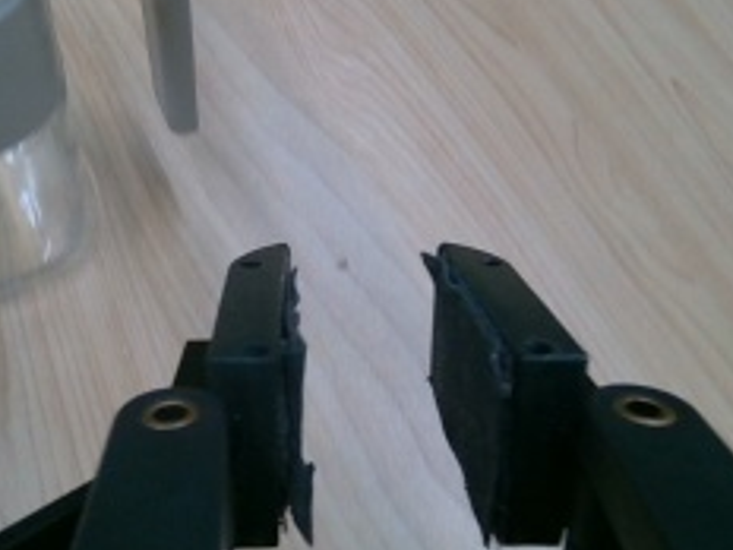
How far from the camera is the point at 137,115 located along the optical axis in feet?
0.778

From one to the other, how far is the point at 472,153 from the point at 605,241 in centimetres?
5.9

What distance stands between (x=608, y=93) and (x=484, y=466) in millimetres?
255

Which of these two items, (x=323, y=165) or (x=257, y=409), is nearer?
(x=257, y=409)

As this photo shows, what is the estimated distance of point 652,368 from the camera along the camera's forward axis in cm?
24.5

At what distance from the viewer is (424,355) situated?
0.738ft

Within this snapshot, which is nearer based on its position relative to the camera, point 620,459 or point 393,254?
point 620,459

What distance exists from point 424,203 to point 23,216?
0.137 m

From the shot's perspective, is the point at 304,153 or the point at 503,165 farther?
the point at 503,165

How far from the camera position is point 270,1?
0.277 metres

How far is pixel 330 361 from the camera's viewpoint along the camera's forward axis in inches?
8.51

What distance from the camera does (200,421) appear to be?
68 millimetres

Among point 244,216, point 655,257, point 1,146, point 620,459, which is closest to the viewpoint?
point 620,459

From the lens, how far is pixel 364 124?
260 mm

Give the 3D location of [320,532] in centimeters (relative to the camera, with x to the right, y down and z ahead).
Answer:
(-1.3, 7.2, 19.4)

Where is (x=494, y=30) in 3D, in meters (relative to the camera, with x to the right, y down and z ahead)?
(0.055, -0.107, 0.301)

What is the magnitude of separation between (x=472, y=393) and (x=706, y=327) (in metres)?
0.203

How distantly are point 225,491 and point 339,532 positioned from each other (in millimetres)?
146

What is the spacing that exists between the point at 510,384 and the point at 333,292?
15.3cm

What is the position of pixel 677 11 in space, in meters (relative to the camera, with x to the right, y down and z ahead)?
(0.148, -0.126, 0.337)

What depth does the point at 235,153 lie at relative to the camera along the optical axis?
0.241 metres

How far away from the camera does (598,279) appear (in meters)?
0.256

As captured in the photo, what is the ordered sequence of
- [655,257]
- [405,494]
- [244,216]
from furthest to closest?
[655,257] > [244,216] > [405,494]
